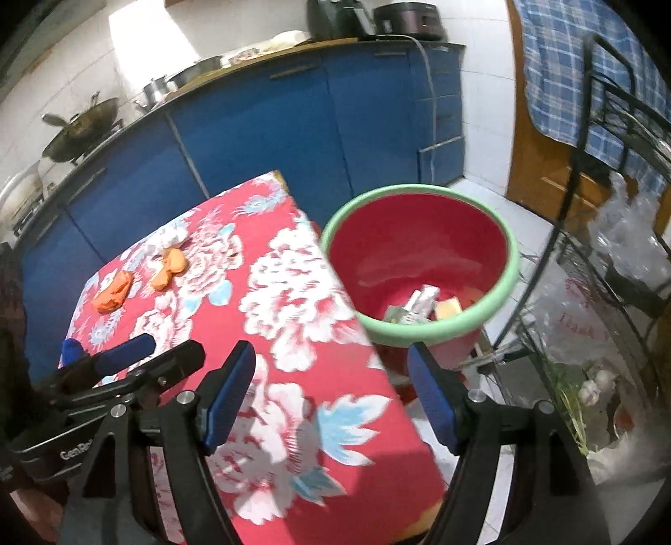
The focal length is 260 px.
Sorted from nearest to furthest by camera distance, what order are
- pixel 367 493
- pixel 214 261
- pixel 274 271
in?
1. pixel 367 493
2. pixel 274 271
3. pixel 214 261

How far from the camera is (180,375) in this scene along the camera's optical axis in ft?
0.38

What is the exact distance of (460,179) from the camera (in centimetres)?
124.4

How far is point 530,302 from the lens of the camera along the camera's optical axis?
0.38 metres

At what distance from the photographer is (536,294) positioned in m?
0.36

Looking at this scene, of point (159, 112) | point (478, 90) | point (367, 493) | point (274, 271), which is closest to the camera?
point (367, 493)

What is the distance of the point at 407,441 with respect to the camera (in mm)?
136

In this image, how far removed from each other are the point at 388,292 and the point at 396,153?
0.70m

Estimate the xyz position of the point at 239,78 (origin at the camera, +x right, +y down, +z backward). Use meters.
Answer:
(-0.242, -0.516, -0.486)

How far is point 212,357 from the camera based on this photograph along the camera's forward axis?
0.21 m

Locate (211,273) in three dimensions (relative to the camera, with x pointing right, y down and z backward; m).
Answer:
(-0.149, -0.005, -0.293)

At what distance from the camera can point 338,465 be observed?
13.5cm

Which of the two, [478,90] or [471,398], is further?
[478,90]

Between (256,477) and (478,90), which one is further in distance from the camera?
(478,90)

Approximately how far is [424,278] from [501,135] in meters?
1.02

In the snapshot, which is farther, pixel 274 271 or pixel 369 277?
pixel 369 277

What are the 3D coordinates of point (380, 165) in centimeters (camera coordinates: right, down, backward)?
(18.3, -43.0, -91.4)

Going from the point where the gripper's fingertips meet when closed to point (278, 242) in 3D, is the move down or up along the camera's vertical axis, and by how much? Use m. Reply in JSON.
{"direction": "up", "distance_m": 0.079}

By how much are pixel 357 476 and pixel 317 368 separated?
0.284 ft

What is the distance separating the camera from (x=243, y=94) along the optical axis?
1.710 feet

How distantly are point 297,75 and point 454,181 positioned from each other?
3.368 feet

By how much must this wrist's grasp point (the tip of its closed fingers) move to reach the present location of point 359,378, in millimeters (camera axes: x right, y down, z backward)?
(18, 35, -44)

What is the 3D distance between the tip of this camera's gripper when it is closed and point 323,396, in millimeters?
64

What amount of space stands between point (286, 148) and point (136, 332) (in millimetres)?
633

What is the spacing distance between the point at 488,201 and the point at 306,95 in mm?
1001

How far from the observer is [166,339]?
0.789 feet

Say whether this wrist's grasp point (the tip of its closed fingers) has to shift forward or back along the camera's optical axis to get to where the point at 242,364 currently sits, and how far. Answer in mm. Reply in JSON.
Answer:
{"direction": "back", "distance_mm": 31}
